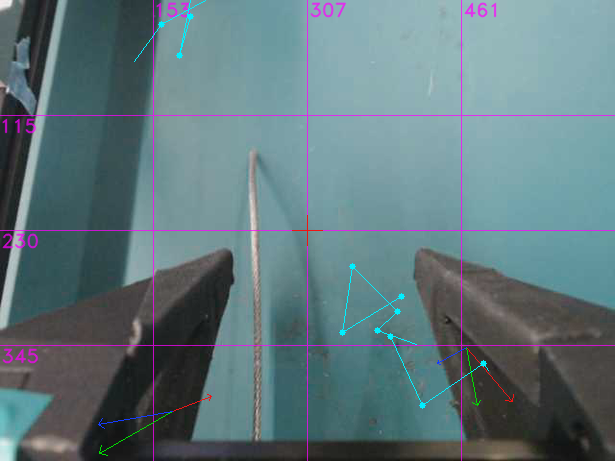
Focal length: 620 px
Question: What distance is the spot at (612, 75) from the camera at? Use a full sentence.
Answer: Along the camera's viewing axis, the spot at (612, 75) is 215mm out.

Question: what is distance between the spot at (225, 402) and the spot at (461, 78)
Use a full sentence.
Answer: The estimated distance from the spot at (461, 78) to the spot at (225, 402) is 133mm.

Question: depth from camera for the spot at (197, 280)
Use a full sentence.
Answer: The distance between the camera and the spot at (197, 280) comes out to 118mm.

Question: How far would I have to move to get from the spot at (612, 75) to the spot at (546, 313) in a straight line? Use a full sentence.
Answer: The distance of the spot at (612, 75) from the spot at (546, 313) is about 154mm.

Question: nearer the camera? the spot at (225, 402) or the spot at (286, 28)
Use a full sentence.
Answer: Checking the spot at (225, 402) against the spot at (286, 28), the one with less depth is the spot at (225, 402).

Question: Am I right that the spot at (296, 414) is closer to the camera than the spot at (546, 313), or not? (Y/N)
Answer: N

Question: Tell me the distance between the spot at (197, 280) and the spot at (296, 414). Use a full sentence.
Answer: A string stretched from the spot at (197, 280) to the spot at (296, 414) would measure 78mm.

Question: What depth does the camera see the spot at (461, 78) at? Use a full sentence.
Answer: The distance from the camera to the spot at (461, 78) is 214mm.

